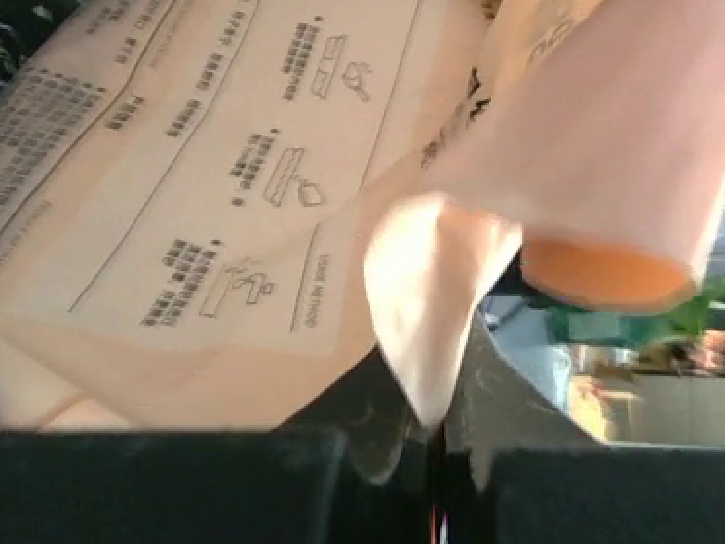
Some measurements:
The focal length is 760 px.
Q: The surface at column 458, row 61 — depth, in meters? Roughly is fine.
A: 0.22
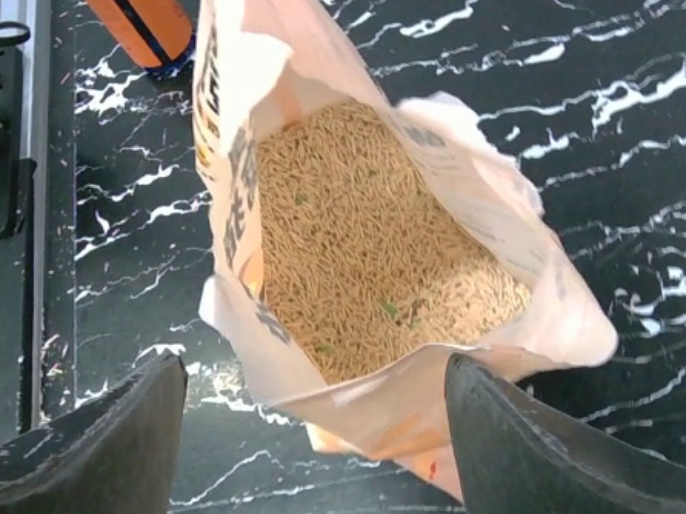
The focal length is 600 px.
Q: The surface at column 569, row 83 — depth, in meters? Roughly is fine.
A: 0.40
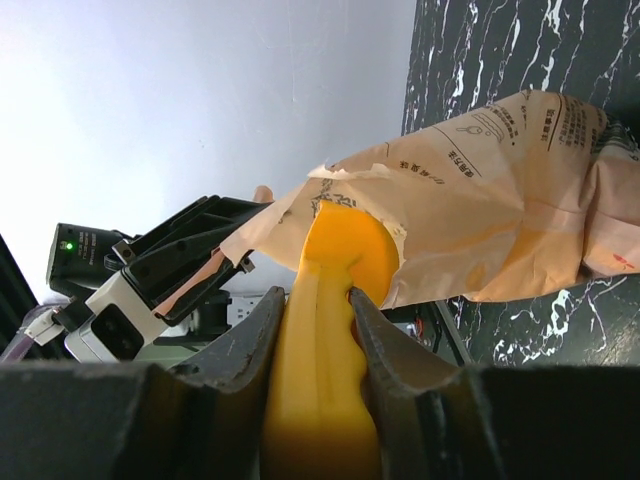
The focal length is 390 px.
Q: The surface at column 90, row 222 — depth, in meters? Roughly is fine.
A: 0.92
